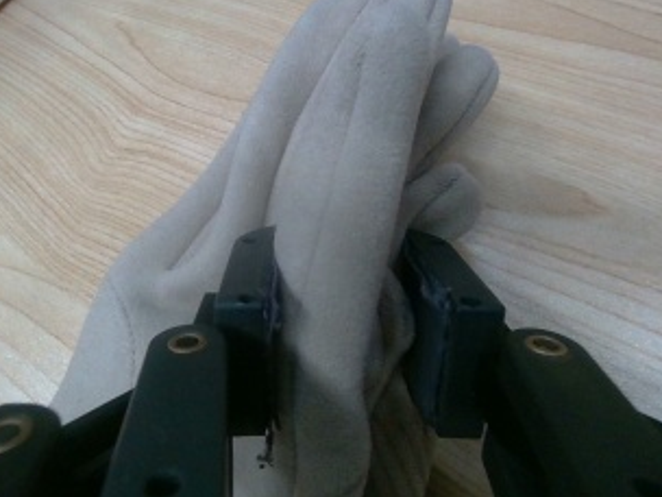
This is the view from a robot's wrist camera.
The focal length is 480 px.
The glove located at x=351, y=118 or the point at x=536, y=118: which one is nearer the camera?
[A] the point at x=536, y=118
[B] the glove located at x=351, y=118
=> [B] the glove located at x=351, y=118
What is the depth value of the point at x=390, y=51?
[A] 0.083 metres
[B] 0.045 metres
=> [A] 0.083 metres
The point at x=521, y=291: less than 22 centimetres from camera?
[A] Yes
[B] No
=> [A] Yes
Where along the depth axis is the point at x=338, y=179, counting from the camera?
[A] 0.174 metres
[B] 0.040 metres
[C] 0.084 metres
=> [C] 0.084 metres
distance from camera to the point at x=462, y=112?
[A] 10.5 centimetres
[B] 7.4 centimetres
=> [A] 10.5 centimetres
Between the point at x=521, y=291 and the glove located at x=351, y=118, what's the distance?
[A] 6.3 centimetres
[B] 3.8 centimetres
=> [A] 6.3 centimetres
